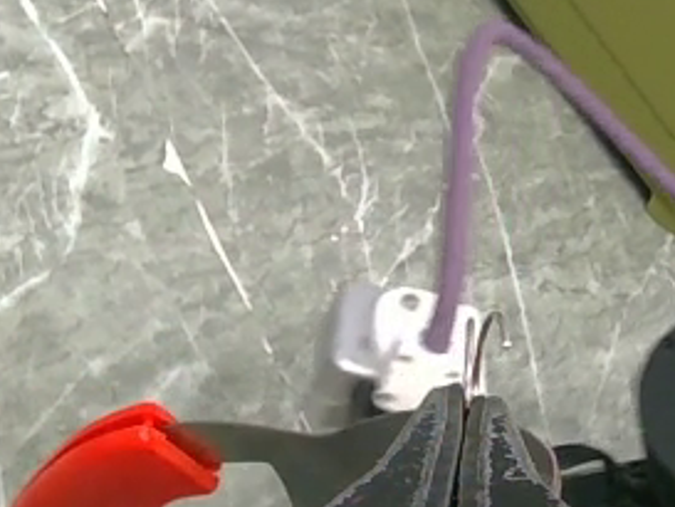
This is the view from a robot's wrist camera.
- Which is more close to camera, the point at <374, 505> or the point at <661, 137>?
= point at <374, 505>
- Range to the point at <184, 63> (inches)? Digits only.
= 21.6
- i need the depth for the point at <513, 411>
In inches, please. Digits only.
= 20.8
